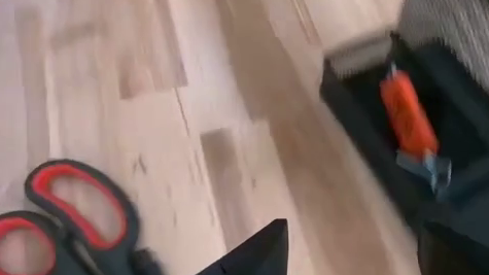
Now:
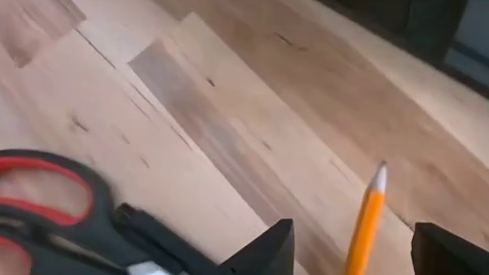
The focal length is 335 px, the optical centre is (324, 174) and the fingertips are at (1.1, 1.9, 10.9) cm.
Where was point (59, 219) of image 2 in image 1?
[91, 237]
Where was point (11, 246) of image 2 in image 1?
[43, 237]
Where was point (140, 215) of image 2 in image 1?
[151, 265]
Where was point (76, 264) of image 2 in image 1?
out of view
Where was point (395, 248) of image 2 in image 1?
out of view
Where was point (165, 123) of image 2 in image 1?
[205, 196]
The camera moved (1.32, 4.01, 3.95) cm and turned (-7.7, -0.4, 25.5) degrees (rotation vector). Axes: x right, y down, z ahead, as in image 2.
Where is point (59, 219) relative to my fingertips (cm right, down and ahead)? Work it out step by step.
Same point in image 1: (91, 237)
Lens distortion: small
Corrected for the turn = (91, 237) rotated by (7.7, 0.4, -25.5) degrees = (141, 282)
Shift in x = 141 - 59 = 82 px
Pixels from centre = 141 - 324 = -183 px
Depth = (focal length * move right - pixels from centre * move ahead) / shift = (335 * 1.32 - (-183) * 3.95) / 82 = (442.2 - (-722.85)) / 82 = 1165.05 / 82 = 14.2 cm
Right of the camera = (x - centre x) * depth / focal length = (59 - 324) * 14.2 / 335 = -11.2 cm
Down from the camera = (y - centre y) * depth / focal length = (219 - 174) * 14.2 / 335 = 1.9 cm
Offset = (right, down, depth) - fingertips = (-11.2, 1.9, 14.2) - (1.1, 1.9, 10.9) = (-12.3, 0.0, 3.3) cm
Is that point where the fingertips would close? no
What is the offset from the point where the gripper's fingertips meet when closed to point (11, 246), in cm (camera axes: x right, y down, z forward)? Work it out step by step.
Same point in image 1: (43, 237)
Lens distortion: small
Corrected for the turn = (43, 237) rotated by (7.7, 0.4, -25.5) degrees = (100, 301)
Shift in x = 100 - 11 = 89 px
Pixels from centre = 100 - 324 = -224 px
Depth = (focal length * move right - pixels from centre * move ahead) / shift = (335 * 1.32 - (-224) * 3.95) / 89 = (442.2 - (-884.8)) / 89 = 1327 / 89 = 14.9 cm
Right of the camera ≈ -14.1 cm
Down from the camera ≈ 3.2 cm
Offset = (right, down, depth) - fingertips = (-14.1, 3.2, 14.9) - (1.1, 1.9, 10.9) = (-15.2, 1.3, 4.0) cm
Is that point where the fingertips would close? no
